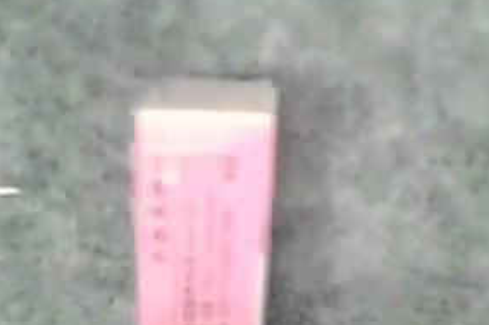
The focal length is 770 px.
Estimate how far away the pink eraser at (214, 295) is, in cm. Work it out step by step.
Physical size ≈ 1.7 cm
Edges: (137, 292), (266, 298)
Size in the image = √((266 − 137)² + (298 − 292)²) = 129 px
Distance from the camera = focal length × physical size ÷ size in the image = 770 × 1.7 ÷ 129 = 10.1 cm
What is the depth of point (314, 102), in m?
0.10
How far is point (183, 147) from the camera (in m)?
0.09
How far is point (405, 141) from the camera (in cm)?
10.4
